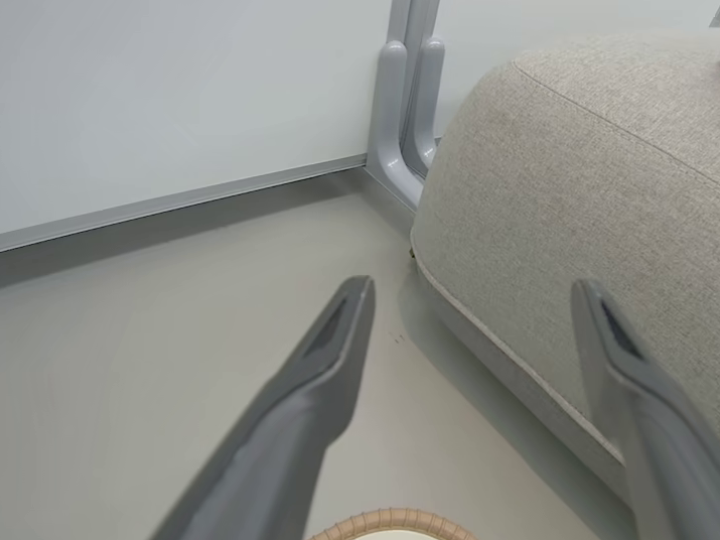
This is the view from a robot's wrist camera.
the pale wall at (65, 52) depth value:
45.0 centimetres
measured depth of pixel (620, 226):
30.5 centimetres
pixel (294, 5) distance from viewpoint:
52.5 centimetres
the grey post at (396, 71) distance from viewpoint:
63.2 centimetres
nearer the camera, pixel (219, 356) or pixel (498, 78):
Pixel (498, 78)
